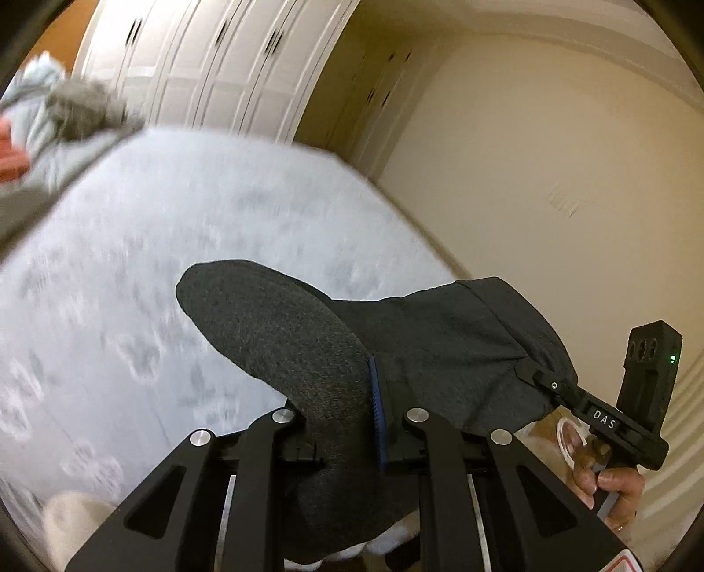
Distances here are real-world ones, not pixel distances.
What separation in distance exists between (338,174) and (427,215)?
1.297 metres

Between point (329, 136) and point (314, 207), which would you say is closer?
point (314, 207)

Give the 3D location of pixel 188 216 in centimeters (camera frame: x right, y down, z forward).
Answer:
(-38.2, -18.3, 52.8)

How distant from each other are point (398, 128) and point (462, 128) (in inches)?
37.96

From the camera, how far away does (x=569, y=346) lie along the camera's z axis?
4.156ft

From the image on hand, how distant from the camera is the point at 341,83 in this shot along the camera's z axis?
3210mm

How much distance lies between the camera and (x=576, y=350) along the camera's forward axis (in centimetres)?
122.3

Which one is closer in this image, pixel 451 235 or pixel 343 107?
pixel 451 235

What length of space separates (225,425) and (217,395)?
0.039 metres

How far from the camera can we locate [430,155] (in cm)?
228.8

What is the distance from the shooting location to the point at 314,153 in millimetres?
1521

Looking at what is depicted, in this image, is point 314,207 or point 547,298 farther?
point 547,298

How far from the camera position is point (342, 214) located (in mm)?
869

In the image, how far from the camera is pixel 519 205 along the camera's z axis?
5.172ft

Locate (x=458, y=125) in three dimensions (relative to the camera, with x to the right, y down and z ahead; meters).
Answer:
(0.943, -1.536, 1.984)

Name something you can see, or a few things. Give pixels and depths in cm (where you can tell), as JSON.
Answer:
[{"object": "cream wall", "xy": [550, 176], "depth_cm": 134.6}, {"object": "dark grey pants", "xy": [282, 352]}, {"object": "white butterfly-print cover", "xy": [132, 286], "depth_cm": 32.7}]

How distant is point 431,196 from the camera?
2294mm

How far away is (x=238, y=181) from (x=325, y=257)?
0.445 m
